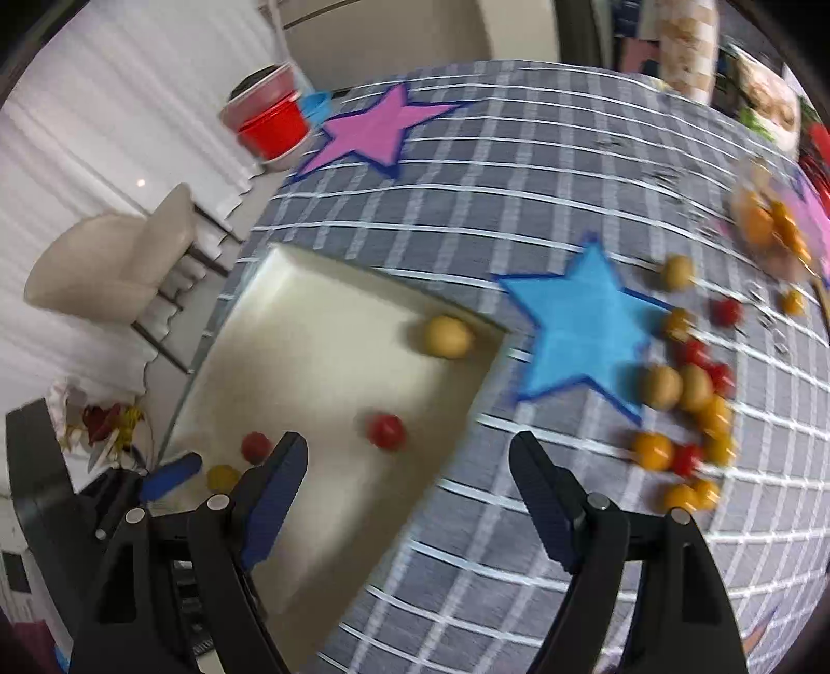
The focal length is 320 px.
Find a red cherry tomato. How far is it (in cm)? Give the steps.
Pixel: (387, 434)
Endpoints: (367, 428), (405, 434)
Span in pixels = √((405 - 367)² + (434 - 428)²) = 38 px
Actual span ≈ 2.2 cm
Depth = focal length × actual span / span in pixels = 320 × 2.2 / 38 = 18.5 cm
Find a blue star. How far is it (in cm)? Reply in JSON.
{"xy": [595, 326], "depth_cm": 17.3}
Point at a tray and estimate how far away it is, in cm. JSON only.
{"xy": [315, 347], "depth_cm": 22.9}
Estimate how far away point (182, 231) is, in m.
0.69
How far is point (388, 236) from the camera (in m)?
0.24
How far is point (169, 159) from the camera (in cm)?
90.8
